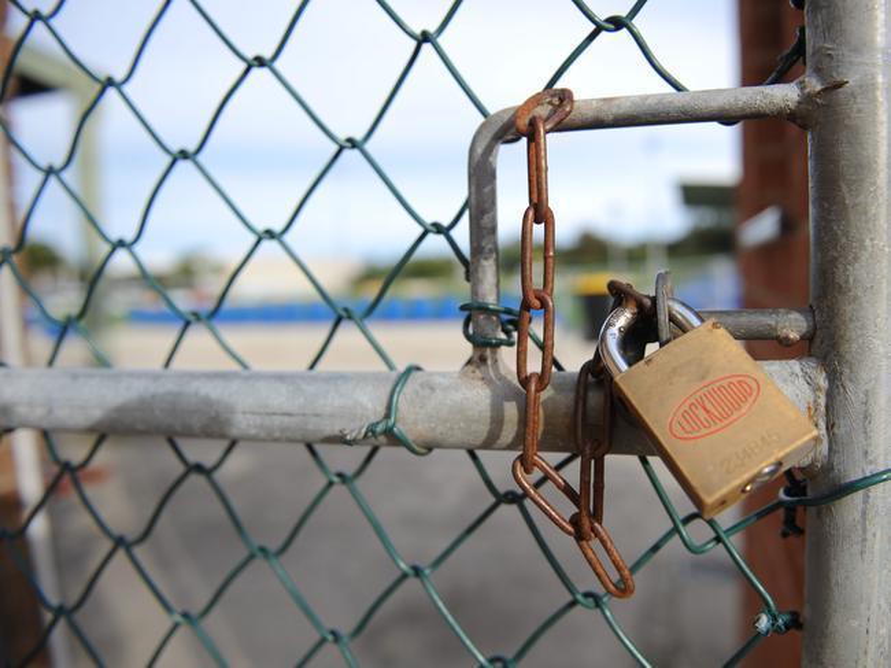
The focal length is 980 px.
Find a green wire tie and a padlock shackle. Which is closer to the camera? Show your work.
Green wire tie: pixel (389, 420), depth ≈ 38.9 cm
Padlock shackle: pixel (627, 321), depth ≈ 34.9 cm
Compare the depths: 34.9 < 38.9
Answer: padlock shackle
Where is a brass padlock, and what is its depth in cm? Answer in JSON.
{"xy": [706, 409], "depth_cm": 32.1}
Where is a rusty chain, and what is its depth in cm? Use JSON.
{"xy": [540, 380], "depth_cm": 34.5}
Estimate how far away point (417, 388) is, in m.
0.39
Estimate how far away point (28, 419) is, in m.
0.46
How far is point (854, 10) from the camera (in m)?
0.33
